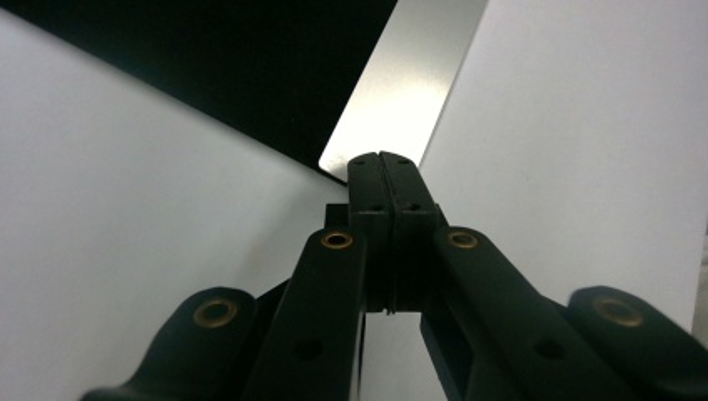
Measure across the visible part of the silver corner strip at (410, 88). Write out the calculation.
Physical span ≈ 2.9 cm
Endpoints: (366, 67), (442, 103)
Span in pixels = √((442 - 366)² + (103 - 67)²) = 84 px
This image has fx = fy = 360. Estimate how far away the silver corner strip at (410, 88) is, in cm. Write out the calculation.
Depth = focal length × physical span / span in pixels = 360 × 2.9 / 84 = 12.4 cm
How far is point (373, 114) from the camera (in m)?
0.116
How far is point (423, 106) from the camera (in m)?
0.122
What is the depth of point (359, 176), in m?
0.086
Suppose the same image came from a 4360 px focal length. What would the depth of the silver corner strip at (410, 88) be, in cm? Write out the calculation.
Depth = focal length × physical span / span in pixels = 4360 × 2.9 / 84 = 150.5 cm
